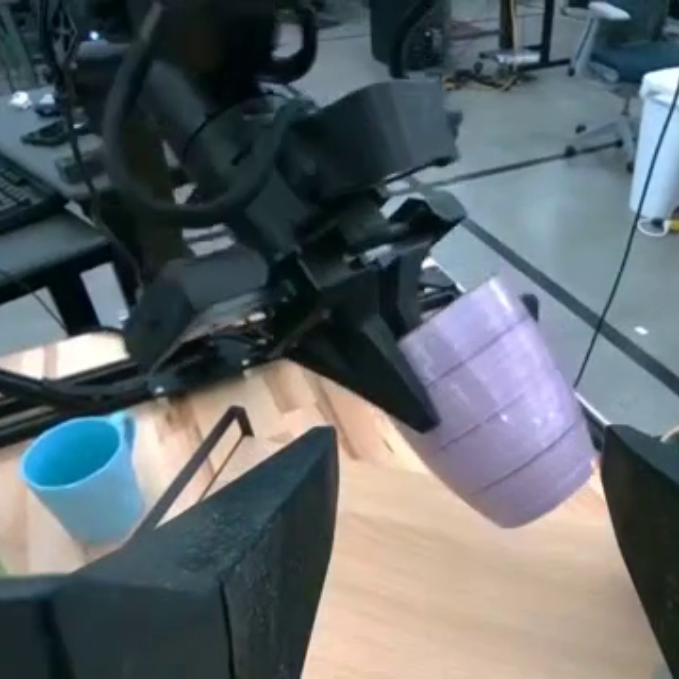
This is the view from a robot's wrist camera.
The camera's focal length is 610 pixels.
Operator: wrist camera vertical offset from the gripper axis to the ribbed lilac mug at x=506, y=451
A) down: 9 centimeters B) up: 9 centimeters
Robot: A
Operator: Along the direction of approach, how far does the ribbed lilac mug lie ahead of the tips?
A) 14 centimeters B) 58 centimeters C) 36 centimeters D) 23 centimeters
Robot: A
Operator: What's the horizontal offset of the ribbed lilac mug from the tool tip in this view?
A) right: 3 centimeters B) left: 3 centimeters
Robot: A
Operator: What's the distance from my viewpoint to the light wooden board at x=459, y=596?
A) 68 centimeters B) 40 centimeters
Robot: B
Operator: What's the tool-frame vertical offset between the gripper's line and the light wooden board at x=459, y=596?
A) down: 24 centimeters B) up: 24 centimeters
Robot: A
